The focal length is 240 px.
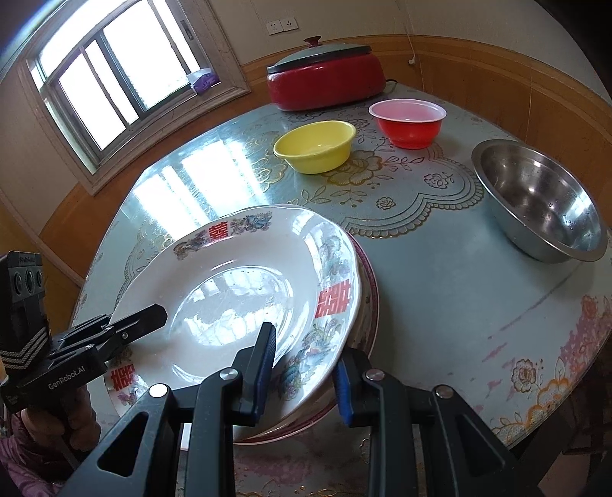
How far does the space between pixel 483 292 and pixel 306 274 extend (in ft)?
0.51

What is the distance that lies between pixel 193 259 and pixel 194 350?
3.45 inches

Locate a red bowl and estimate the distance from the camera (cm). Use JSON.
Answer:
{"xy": [407, 122], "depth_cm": 26.0}

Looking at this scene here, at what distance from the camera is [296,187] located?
32.3 centimetres

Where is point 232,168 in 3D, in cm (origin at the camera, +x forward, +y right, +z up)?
(43.3, -13.8, 19.9)

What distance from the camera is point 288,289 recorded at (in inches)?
6.46

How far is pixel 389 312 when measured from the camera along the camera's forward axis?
0.18 m

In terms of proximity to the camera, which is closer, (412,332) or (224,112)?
(412,332)

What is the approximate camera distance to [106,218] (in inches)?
56.00

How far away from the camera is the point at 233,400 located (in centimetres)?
6.9

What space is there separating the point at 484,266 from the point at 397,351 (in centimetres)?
11.8

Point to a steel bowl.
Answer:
[539, 199]

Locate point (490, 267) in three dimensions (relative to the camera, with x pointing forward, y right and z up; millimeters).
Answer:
(169, 177, 1)

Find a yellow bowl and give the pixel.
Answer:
(316, 145)

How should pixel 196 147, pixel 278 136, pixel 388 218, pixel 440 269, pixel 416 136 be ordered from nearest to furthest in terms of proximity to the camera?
pixel 440 269 < pixel 388 218 < pixel 416 136 < pixel 278 136 < pixel 196 147

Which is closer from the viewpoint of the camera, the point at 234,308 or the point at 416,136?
the point at 234,308

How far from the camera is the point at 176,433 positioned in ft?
0.19

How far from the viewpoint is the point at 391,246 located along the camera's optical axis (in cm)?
21.9

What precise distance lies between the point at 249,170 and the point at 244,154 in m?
0.09

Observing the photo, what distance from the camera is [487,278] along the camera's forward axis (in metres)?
0.17
